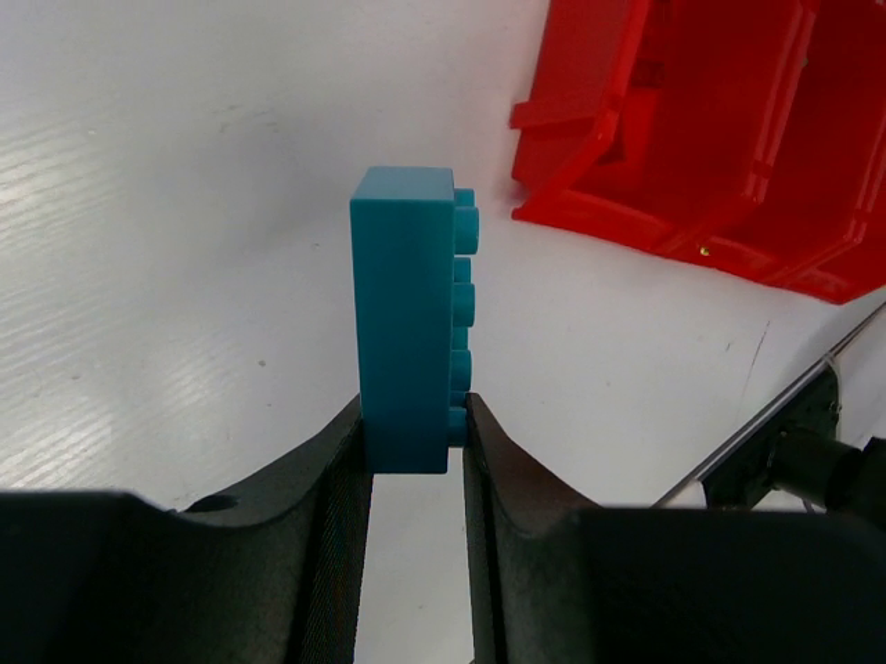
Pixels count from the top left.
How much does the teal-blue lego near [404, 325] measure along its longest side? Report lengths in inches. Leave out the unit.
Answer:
2.8
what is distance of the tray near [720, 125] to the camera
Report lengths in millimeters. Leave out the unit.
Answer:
310
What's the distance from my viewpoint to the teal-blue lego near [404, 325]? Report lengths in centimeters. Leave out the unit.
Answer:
11.2
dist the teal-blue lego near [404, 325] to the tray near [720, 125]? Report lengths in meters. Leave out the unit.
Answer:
0.286
